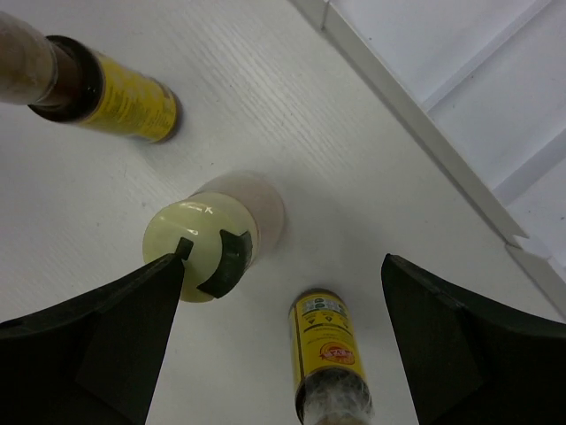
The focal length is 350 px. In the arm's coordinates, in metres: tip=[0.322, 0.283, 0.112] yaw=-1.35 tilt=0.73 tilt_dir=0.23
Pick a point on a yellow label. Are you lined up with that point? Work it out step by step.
Yellow label: pixel (325, 350)
Spot straight below the gripper: (283, 223)
Gap right in the picture ≈ 0.022 m
Gap up in the picture ≈ -0.055 m
Picture right, in the arm's axes = (cos(yaw), sin(yaw)) = (cos(-1.35), sin(-1.35)) = (0.219, -0.976)
Picture up, in the arm's axes = (-sin(yaw), cos(yaw)) = (0.976, 0.219)
Move = gap right × picture right + gap up × picture up = 0.022 × (0.219, -0.976) + (-0.055) × (0.976, 0.219) = (-0.049, -0.034) m
Goal = tip + move = (0.322, 0.283) + (-0.049, -0.034) = (0.273, 0.249) m
Distance to move = √((-0.049)² + (-0.034)²) = 0.060 m
Lined up (within 0.02 m)? 0.060 ≥ 0.02, so no
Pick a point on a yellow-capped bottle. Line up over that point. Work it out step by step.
Yellow-capped bottle: pixel (205, 244)
Spot straight below the gripper: (283, 223)
Gap right in the picture ≈ -0.030 m
Gap up in the picture ≈ 0.008 m, ignoring height (the point only appears below the landing spot because of the viewpoint)
Picture right, in the arm's axes = (cos(yaw), sin(yaw)) = (cos(-1.35), sin(-1.35)) = (0.219, -0.976)
Picture up, in the arm's axes = (-sin(yaw), cos(yaw)) = (0.976, 0.219)
Move = gap right × picture right + gap up × picture up = -0.030 × (0.219, -0.976) + 0.008 × (0.976, 0.219) = (0.001, 0.031) m
Goal = tip + move = (0.322, 0.283) + (0.001, 0.031) = (0.323, 0.314) m
Distance to move = √(0.001² + 0.031²) = 0.031 m
Already lined up (within 0.02 m)? 0.031 ≥ 0.02, so no
